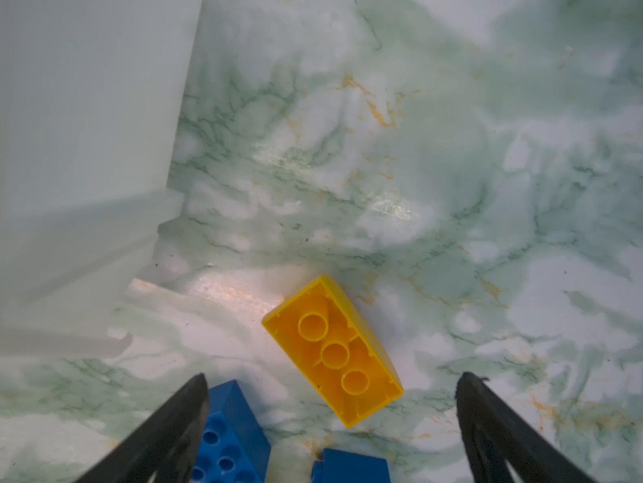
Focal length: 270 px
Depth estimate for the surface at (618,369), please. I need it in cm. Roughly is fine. Close to 14 cm.
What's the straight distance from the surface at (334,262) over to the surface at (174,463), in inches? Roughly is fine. It comes to 3 in.
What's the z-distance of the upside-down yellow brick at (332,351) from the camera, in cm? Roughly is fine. About 12 cm.
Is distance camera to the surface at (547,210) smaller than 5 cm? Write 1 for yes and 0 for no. 0
